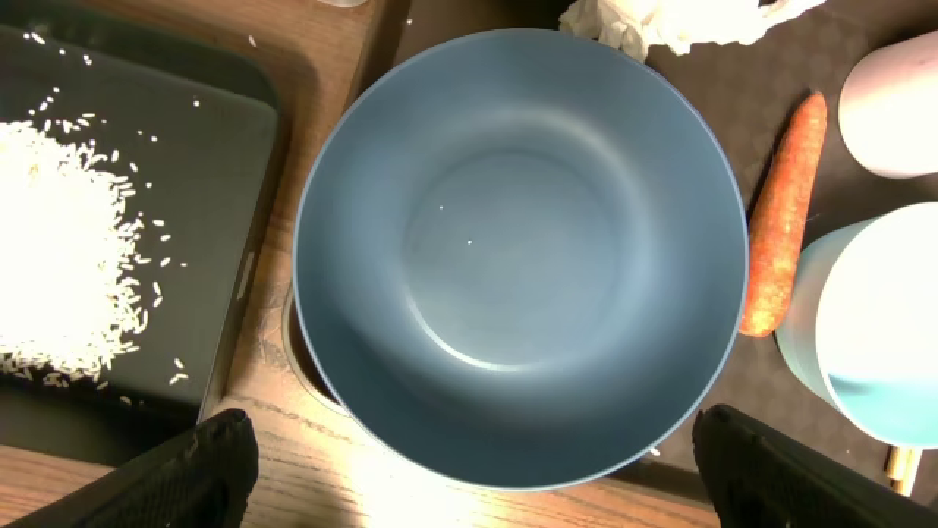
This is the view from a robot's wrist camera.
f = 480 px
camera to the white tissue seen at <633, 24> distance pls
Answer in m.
0.235 meters
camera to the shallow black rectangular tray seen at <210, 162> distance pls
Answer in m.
0.238 meters
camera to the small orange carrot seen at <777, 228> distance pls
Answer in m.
0.244 meters
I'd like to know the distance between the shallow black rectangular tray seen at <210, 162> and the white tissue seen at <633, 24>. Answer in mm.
223 millimeters
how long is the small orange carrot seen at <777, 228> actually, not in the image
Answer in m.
0.129 meters
